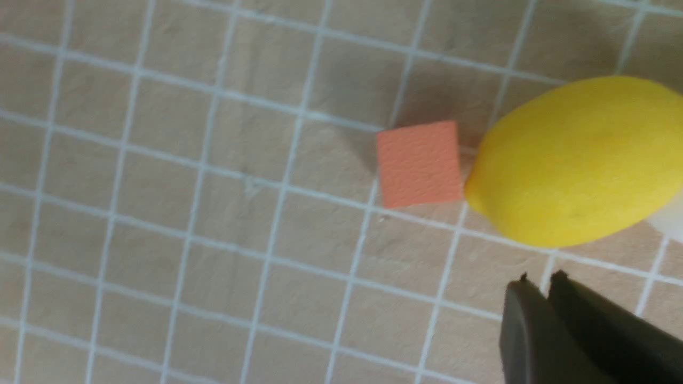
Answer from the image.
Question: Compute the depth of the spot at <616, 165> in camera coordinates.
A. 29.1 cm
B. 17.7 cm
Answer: B

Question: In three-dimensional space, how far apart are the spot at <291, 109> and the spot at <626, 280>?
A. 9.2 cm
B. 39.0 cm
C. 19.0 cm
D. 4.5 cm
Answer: C

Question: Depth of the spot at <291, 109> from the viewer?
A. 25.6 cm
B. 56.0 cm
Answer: A

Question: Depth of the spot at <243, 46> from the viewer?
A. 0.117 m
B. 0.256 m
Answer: B

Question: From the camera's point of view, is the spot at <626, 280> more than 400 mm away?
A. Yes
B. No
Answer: B

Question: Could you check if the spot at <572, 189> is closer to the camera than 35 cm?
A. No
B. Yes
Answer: B

